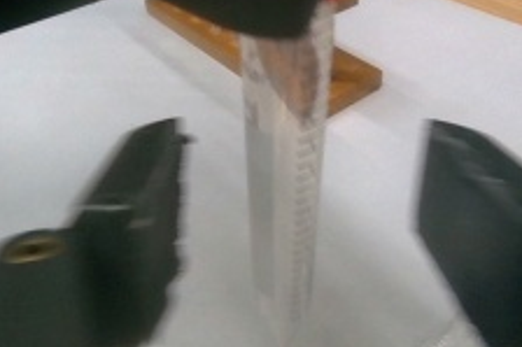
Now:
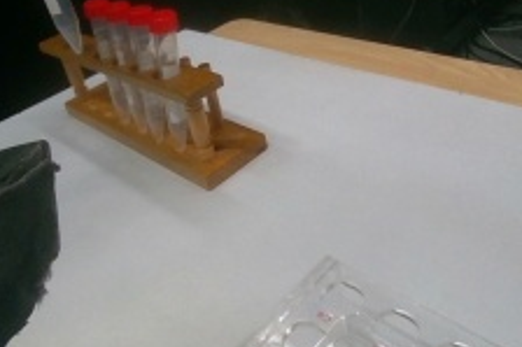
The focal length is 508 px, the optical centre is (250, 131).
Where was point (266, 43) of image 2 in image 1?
out of view
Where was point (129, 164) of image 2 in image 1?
[217, 79]
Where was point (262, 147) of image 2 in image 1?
[376, 85]
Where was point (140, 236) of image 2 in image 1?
[232, 164]
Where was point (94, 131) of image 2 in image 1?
[177, 36]
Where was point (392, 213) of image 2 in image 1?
out of view
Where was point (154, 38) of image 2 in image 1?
out of view
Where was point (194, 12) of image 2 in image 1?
out of view
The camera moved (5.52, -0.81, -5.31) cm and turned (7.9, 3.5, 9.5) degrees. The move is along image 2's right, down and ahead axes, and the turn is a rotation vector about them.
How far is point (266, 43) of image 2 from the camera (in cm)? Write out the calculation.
Same point in image 1: out of view, so can't triangulate
Depth by eye ≈ 66.5 cm
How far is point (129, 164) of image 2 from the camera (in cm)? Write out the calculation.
Same point in image 1: (217, 79)
Lens distortion: small
With the camera's turn undone = (217, 79) rotated by (-7.9, -3.5, -9.5) degrees = (184, 158)
Shift in x = 184 - 129 = 55 px
Pixels from centre = 184 - 250 = -66 px
Depth = (focal length * move right - pixels from centre * move ahead) / shift = (508 * 5.52 - (-66) * (-5.31)) / 55 = (2804.16 - 350.46) / 55 = 2453.7 / 55 = 44.6 cm
